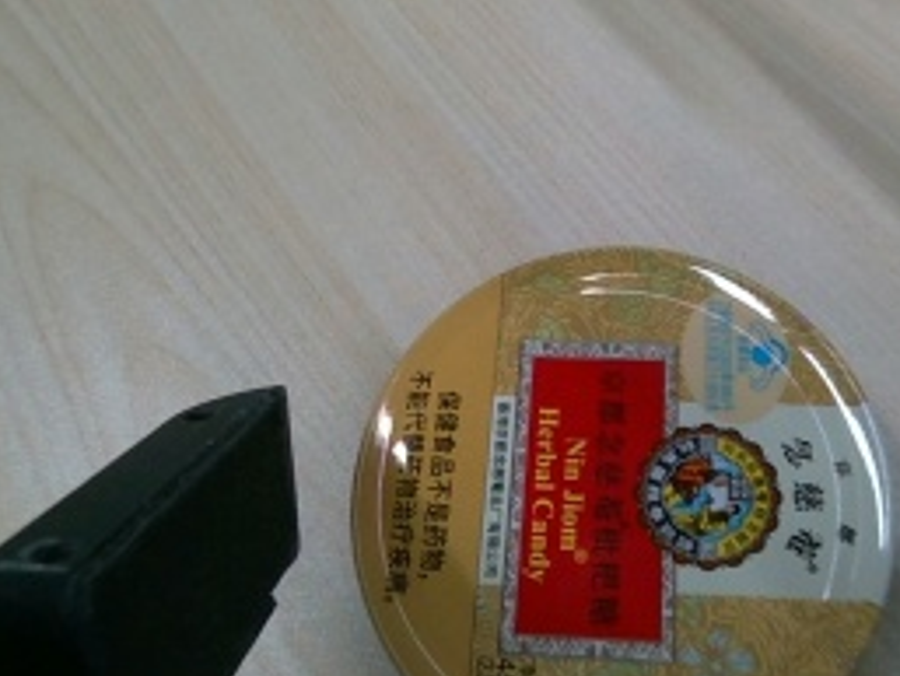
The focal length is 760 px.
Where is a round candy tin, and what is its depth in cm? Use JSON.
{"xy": [621, 523], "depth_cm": 9.6}
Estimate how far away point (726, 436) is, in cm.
9.9
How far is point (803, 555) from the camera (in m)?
0.094
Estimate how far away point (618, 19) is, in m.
0.152
